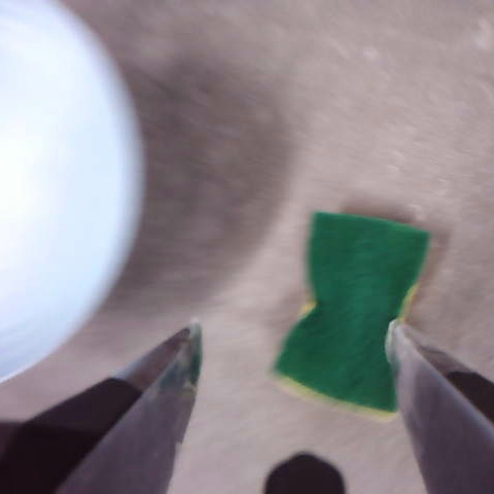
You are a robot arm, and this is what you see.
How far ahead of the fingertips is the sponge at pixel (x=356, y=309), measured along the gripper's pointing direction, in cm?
The sponge at pixel (x=356, y=309): 10.5 centimetres.
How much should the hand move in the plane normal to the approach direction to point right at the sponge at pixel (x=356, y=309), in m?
It's 0.032 metres to the right and 0.050 metres down.
